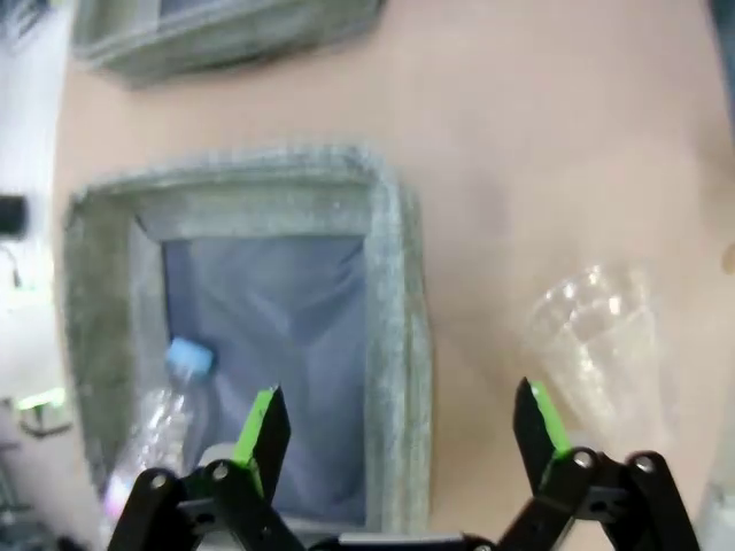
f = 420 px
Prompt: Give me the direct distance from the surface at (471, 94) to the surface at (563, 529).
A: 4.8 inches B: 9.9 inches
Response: B: 9.9 inches

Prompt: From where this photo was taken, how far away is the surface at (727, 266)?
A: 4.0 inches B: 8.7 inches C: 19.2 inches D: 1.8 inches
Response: B: 8.7 inches

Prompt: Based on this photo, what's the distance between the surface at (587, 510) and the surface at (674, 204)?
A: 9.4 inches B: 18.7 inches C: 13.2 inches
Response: A: 9.4 inches

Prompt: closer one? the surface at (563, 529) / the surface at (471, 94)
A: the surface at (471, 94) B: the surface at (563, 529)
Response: B: the surface at (563, 529)

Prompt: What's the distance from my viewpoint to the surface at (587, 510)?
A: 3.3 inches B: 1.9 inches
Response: A: 3.3 inches

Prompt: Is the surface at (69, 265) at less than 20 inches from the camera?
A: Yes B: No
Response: A: Yes

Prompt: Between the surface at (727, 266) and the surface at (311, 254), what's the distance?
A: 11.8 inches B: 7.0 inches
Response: A: 11.8 inches

